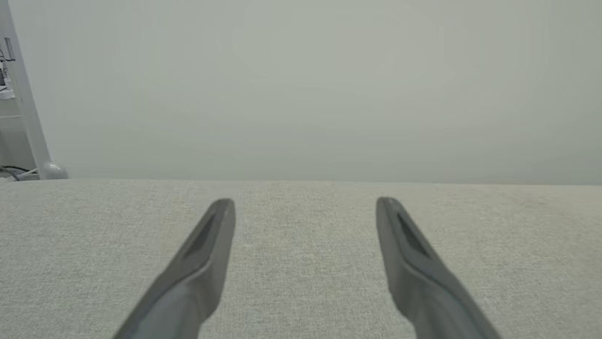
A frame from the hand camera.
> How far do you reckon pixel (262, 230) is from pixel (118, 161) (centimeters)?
43.8
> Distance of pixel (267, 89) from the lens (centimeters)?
59.1
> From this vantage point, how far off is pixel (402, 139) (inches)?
25.9
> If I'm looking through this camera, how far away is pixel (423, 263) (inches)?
3.2
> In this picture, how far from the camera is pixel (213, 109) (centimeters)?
60.1
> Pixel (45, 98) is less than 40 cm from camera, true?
No
